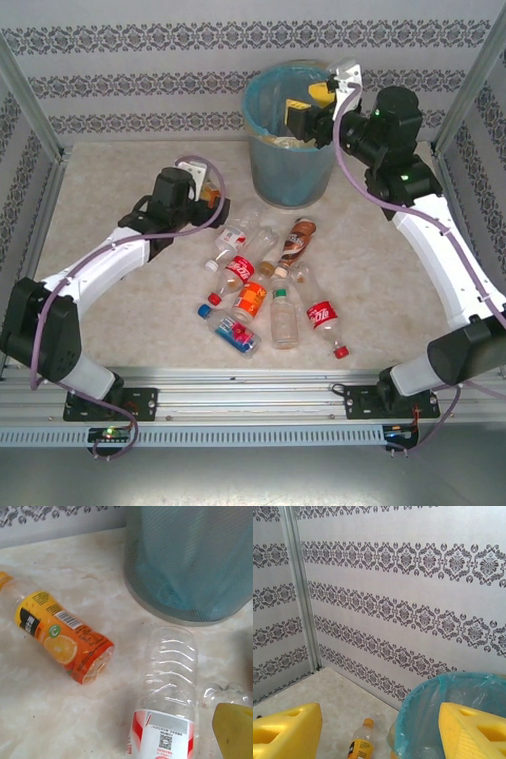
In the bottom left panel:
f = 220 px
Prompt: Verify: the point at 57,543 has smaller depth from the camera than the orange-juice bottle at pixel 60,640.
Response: No.

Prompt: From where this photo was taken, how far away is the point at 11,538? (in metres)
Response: 0.383 metres.

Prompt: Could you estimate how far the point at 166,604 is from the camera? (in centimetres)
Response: 32.0 centimetres.

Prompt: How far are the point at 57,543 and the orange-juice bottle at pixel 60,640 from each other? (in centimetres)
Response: 24.5 centimetres.

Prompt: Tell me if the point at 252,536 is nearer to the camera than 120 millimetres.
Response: No.

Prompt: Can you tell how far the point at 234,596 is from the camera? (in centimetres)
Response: 29.8 centimetres.

